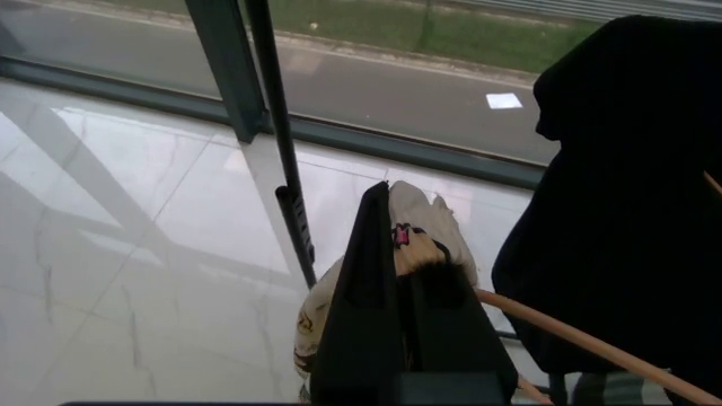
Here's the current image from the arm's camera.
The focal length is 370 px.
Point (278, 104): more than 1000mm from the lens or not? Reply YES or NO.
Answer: NO.
